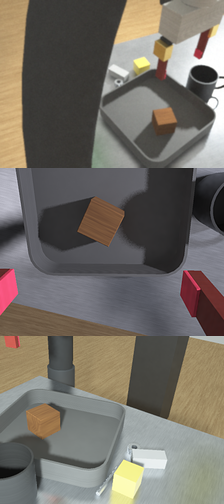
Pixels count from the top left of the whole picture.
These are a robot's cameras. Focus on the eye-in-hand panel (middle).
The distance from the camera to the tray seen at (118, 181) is 306 mm.
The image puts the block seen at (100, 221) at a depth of 278 mm.
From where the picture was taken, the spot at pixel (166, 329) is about 397 mm away.
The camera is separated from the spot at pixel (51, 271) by 324 mm.
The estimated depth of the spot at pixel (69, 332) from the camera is 1446 mm.
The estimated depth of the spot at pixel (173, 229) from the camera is 326 mm.
